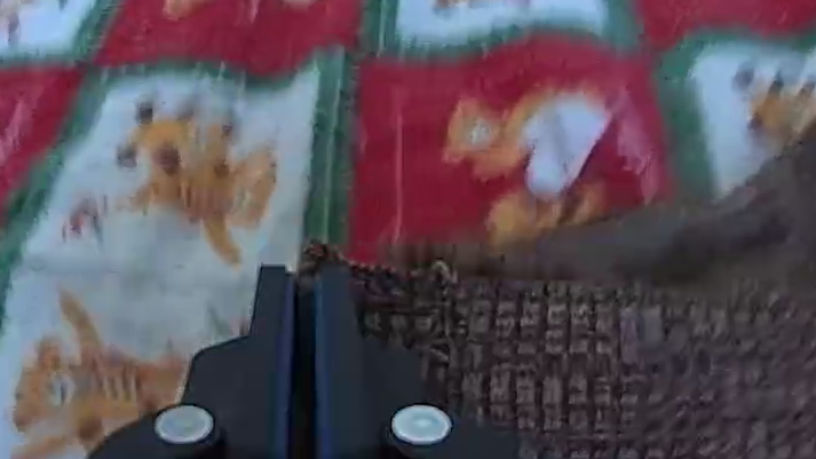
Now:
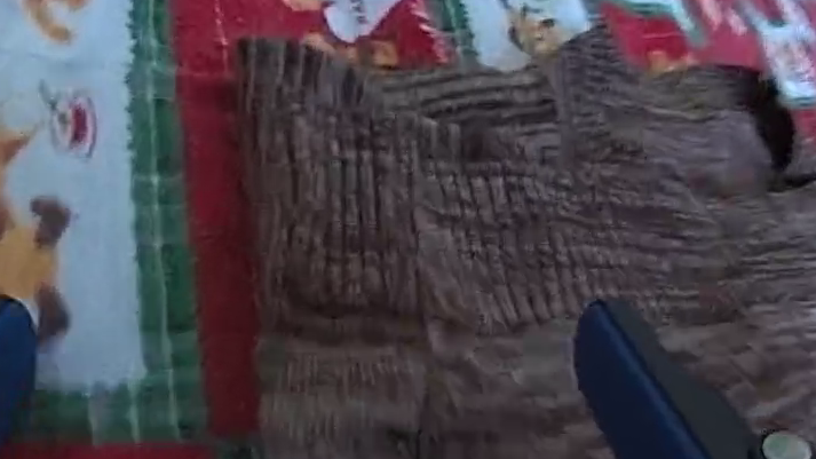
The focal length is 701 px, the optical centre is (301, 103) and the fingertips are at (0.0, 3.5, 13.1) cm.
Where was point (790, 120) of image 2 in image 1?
out of view
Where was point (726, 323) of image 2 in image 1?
out of view
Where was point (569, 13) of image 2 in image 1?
out of view
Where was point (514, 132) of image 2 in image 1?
[727, 273]
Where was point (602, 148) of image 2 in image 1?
out of view
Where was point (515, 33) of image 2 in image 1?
[759, 121]
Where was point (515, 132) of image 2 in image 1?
[729, 272]
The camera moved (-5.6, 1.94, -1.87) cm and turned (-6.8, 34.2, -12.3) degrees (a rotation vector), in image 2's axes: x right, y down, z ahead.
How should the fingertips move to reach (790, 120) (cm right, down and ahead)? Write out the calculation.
Same point in image 1: out of view, so can't triangulate
Depth by eye ≈ 23.4 cm
Right of the camera ≈ 19.9 cm
Down from the camera ≈ 0.7 cm
From the fingertips = (right, down, depth) - fingertips = (19.9, 0.7, 23.4) - (0.0, 3.5, 13.1) = (19.9, -2.8, 10.3) cm
Would the fingertips close on that exact spot? no
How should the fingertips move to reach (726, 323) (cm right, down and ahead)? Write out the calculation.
Same point in image 1: out of view, so can't triangulate
Depth by eye ≈ 15.5 cm
Right of the camera ≈ 11.3 cm
Down from the camera ≈ 5.8 cm
From the fingertips = (right, down, depth) - fingertips = (11.3, 5.8, 15.5) - (0.0, 3.5, 13.1) = (11.3, 2.3, 2.4) cm
Would the fingertips close on that exact spot? no
